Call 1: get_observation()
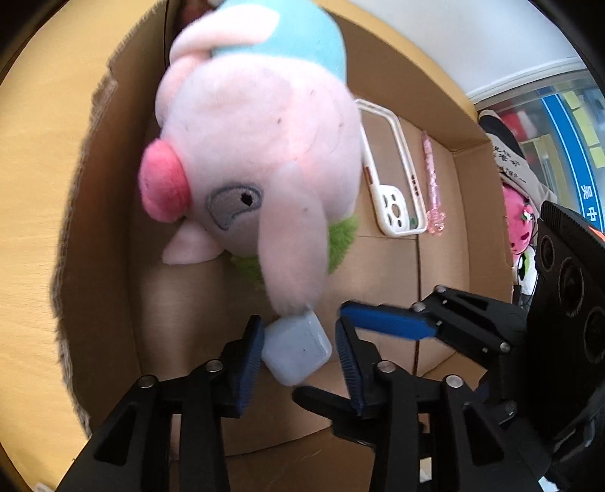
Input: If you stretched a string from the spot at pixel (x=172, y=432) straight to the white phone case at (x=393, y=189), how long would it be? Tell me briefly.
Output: About 0.282 metres apart.
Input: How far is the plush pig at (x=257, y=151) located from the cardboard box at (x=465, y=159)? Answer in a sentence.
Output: The distance is about 0.402 metres.
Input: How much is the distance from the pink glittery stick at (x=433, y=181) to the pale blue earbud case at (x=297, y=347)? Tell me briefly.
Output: Roughly 0.248 metres in a straight line.
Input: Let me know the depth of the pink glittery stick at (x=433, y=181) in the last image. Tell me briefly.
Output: Maybe 0.240 metres.
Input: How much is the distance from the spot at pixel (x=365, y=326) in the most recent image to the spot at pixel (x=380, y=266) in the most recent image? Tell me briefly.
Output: Around 0.084 metres, point to point.
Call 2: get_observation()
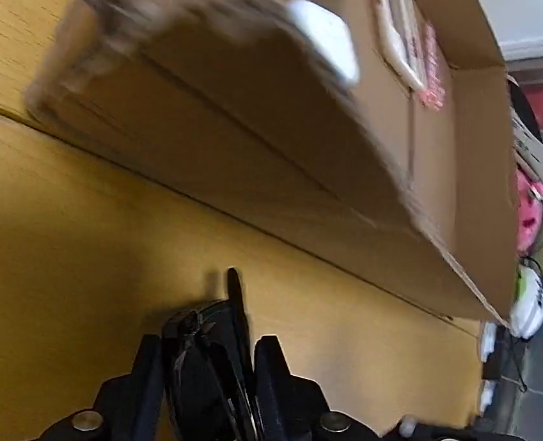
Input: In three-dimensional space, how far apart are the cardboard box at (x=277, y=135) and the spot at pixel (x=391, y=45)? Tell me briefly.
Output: Approximately 0.264 metres.
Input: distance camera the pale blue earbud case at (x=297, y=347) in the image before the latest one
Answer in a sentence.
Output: It's roughly 0.130 metres from the lens.
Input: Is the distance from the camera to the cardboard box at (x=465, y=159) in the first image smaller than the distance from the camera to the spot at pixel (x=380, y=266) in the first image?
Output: No
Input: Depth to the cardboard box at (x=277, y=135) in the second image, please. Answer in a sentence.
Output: The cardboard box at (x=277, y=135) in the second image sits about 0.063 metres away.
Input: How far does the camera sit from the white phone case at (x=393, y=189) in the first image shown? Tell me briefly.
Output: Maybe 0.213 metres.
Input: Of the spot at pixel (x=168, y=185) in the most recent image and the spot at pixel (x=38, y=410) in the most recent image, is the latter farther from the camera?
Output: No
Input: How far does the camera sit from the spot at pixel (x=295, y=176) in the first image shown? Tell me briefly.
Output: Close to 0.064 metres.
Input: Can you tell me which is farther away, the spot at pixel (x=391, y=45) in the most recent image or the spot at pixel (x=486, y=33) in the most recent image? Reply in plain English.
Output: The spot at pixel (x=486, y=33) in the most recent image, I'd say.
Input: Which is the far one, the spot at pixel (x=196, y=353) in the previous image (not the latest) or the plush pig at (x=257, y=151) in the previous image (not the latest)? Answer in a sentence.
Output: The spot at pixel (x=196, y=353) in the previous image (not the latest) is the more distant one.
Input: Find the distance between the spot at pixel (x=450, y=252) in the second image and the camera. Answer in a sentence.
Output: I'd estimate 0.403 metres.
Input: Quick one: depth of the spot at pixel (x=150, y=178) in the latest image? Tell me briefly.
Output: 0.128 metres or so.
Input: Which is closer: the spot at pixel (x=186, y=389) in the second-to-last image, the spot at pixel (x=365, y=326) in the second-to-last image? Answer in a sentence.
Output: I'd say the spot at pixel (x=186, y=389) in the second-to-last image.
